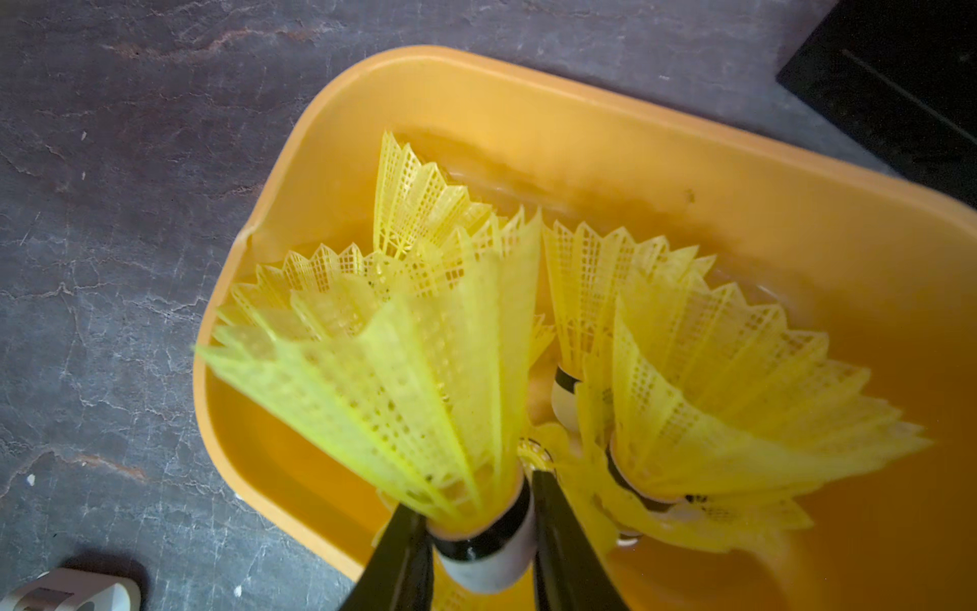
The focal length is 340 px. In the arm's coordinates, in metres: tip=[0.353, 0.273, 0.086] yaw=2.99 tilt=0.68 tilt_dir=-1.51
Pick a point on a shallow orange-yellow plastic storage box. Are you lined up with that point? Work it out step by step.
Shallow orange-yellow plastic storage box: pixel (829, 236)
Where the gripper would land if it went straight down: (510, 443)
Offset right in the image ~ 0.113 m
Offset up in the image ~ 0.073 m
Image right, in the arm's axes = (cos(yaw), sin(yaw)) = (cos(2.99), sin(2.99)) = (-0.989, 0.151)
Image up, in the arm's axes = (-sin(yaw), cos(yaw)) = (-0.151, -0.989)
Move = offset right * image right + offset up * image up = 0.113 * (-0.989, 0.151) + 0.073 * (-0.151, -0.989) = (-0.123, -0.055) m
Goal = tip + move = (0.353, 0.273) + (-0.123, -0.055) = (0.230, 0.218) m
Length of the move = sqrt((-0.123)**2 + (-0.055)**2) = 0.135 m
Lined up (within 0.02 m)? 0.135 >= 0.02, so no
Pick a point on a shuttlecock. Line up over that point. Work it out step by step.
Shuttlecock: pixel (588, 261)
Where the gripper would land if it went straight down: (510, 443)
Offset right in the image ~ 0.033 m
Offset up in the image ~ 0.067 m
Image right, in the arm's axes = (cos(yaw), sin(yaw)) = (cos(2.99), sin(2.99)) = (-0.989, 0.151)
Image up, in the arm's axes = (-sin(yaw), cos(yaw)) = (-0.151, -0.989)
Move = offset right * image right + offset up * image up = 0.033 * (-0.989, 0.151) + 0.067 * (-0.151, -0.989) = (-0.043, -0.061) m
Goal = tip + move = (0.353, 0.273) + (-0.043, -0.061) = (0.310, 0.212) m
Length of the move = sqrt((-0.043)**2 + (-0.061)**2) = 0.075 m
Already lined up (within 0.02 m)? 0.075 >= 0.02, so no
